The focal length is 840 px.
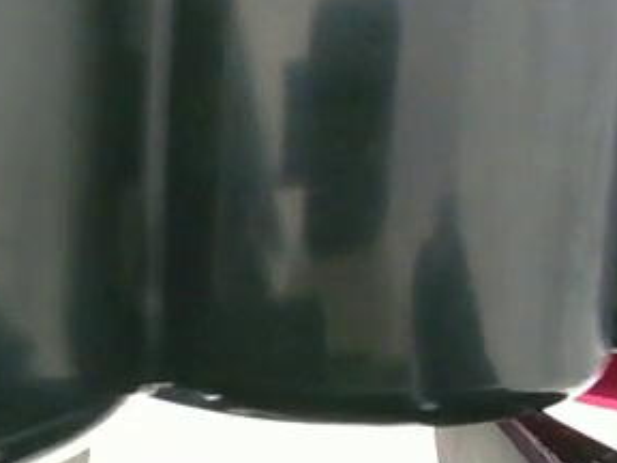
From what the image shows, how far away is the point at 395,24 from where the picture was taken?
0.075 meters

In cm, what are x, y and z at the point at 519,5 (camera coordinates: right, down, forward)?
(1.9, -2.1, 7.8)

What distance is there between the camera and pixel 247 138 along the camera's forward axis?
78 mm

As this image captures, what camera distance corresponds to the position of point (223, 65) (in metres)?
0.077

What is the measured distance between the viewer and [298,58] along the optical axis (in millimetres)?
75

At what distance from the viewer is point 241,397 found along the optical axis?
0.273 feet

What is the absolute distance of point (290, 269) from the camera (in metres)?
0.079

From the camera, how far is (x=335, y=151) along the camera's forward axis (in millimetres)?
77

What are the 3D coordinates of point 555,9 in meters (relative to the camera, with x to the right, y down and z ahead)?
(0.023, -0.021, 0.080)

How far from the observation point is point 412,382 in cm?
8.3

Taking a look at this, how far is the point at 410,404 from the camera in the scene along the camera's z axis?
0.273 feet

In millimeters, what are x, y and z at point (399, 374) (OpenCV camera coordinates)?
(9, 14, 82)
